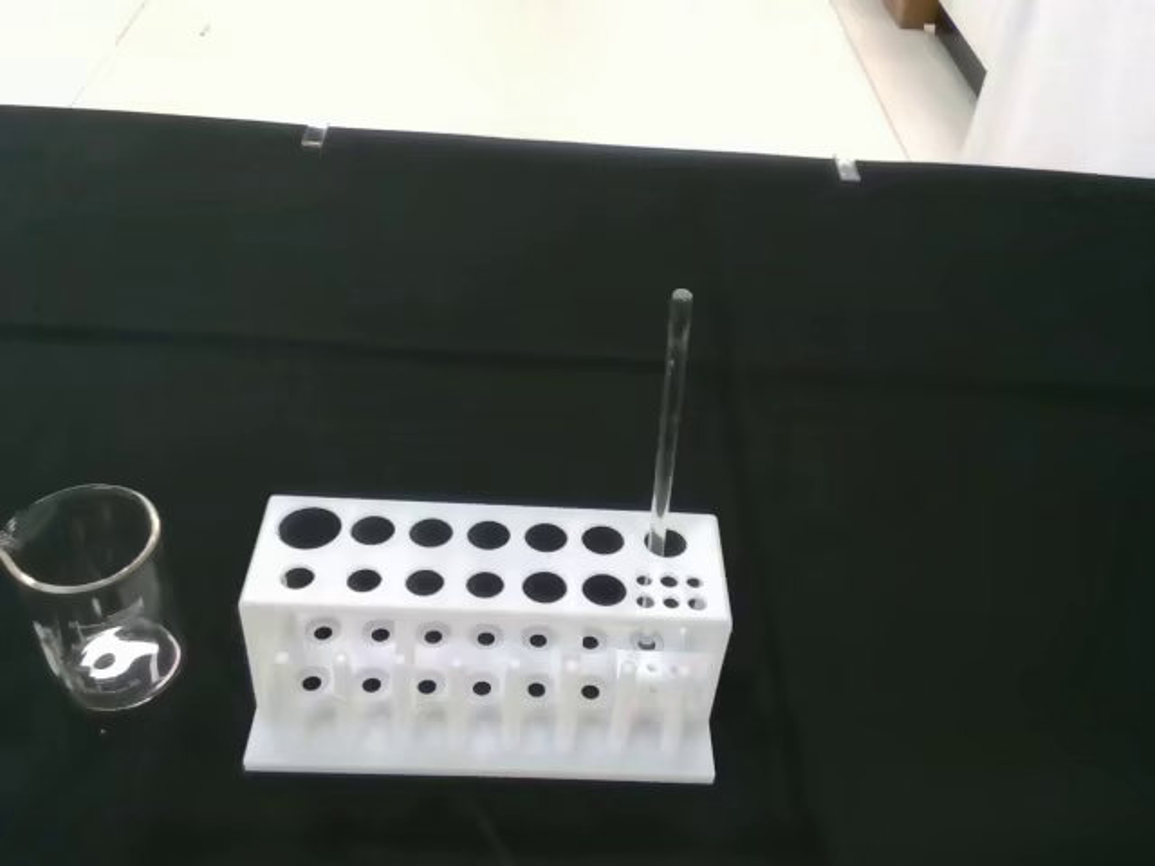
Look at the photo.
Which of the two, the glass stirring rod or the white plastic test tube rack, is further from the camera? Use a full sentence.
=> When the glass stirring rod and the white plastic test tube rack are compared by camera distance, the farther is the white plastic test tube rack.
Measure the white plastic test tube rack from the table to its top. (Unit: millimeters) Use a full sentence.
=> In this pose, the height of the white plastic test tube rack is 91 mm.
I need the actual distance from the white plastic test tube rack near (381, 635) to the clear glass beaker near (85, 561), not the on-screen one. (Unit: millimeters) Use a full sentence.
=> The actual distance between the white plastic test tube rack near (381, 635) and the clear glass beaker near (85, 561) is close to 159 mm.
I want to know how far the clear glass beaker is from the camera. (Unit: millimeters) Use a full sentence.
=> From where the picture was taken, the clear glass beaker is about 549 mm away.
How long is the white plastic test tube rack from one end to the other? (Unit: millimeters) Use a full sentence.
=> The longest visible dimension of the white plastic test tube rack is 227 mm.
